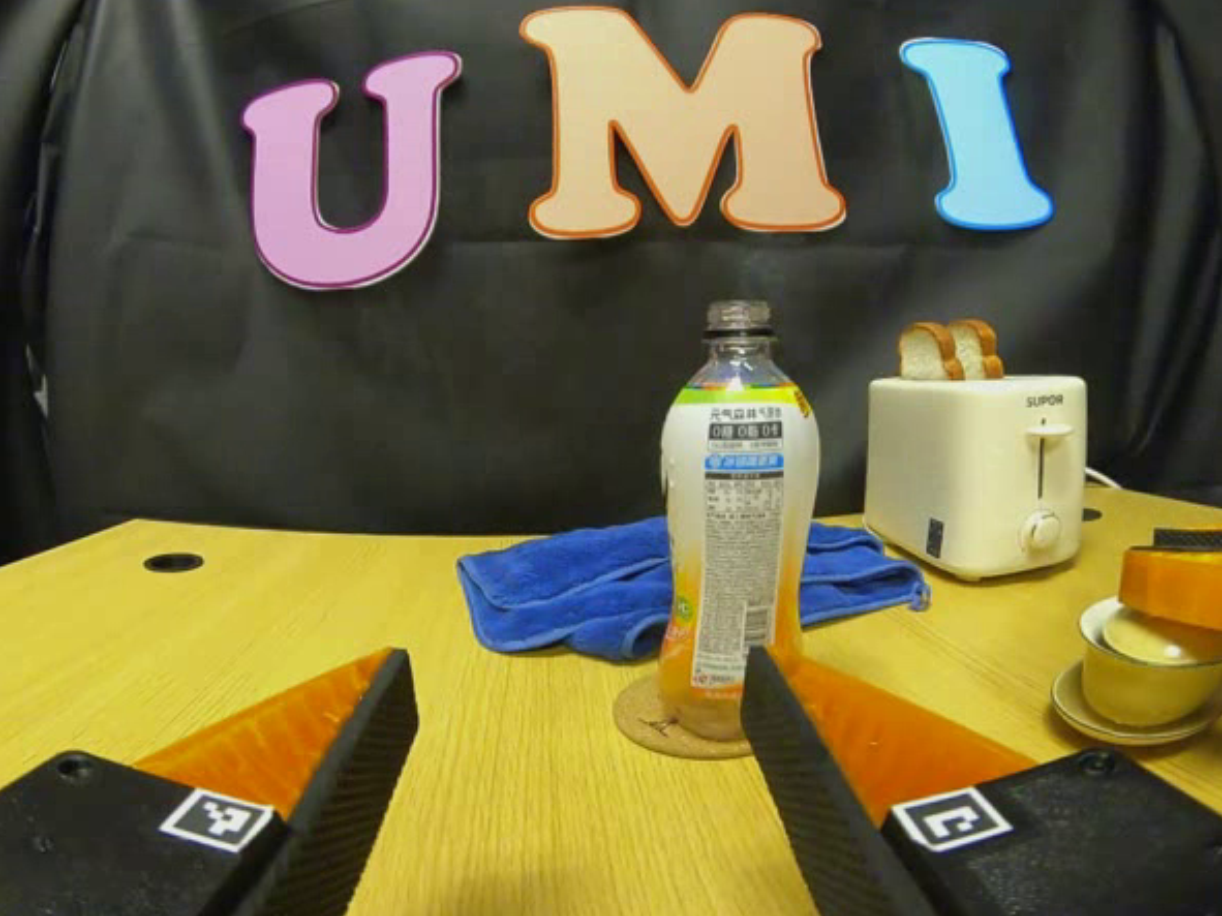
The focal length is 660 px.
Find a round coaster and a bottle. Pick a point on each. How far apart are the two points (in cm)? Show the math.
Round coaster: pixel (644, 722), depth ≈ 26.0 cm
Bottle: pixel (737, 437), depth ≈ 22.6 cm
Offset in the image plane ≈ 15.7 cm
Depth offset = 26.0 - 22.6 = 3.4 cm
Distance = √(offset in the image plane² + depth offset²) = √(15.7² + 3.4²) = 16.1 cm
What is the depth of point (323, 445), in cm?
67.3
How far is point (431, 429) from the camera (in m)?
0.67
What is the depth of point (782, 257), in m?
0.66
